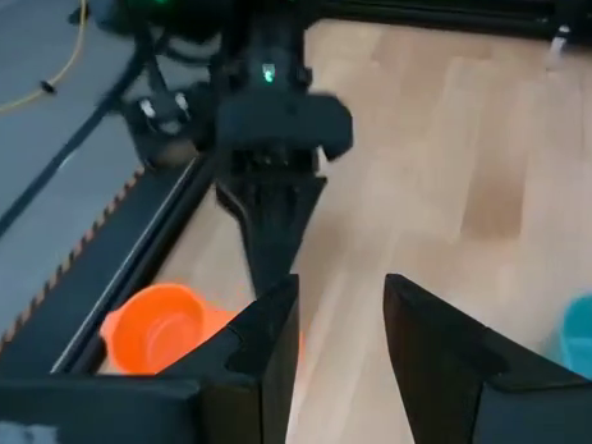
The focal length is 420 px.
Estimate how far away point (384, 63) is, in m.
0.506
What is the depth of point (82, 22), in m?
2.462
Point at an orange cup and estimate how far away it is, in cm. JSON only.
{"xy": [165, 321], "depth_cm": 33.0}
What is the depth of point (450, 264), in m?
0.343
